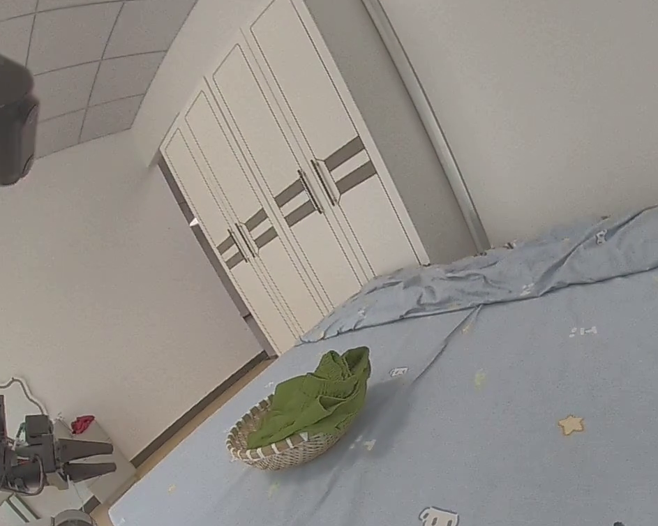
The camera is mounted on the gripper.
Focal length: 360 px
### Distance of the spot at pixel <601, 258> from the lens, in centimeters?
66.8 centimeters

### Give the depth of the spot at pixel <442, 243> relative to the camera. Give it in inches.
67.2 inches

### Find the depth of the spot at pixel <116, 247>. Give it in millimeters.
3800 millimeters

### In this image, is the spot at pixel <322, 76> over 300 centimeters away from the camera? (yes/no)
no

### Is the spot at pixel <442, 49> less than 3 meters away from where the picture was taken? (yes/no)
yes

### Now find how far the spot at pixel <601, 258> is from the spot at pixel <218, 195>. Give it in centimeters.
224.7 centimeters

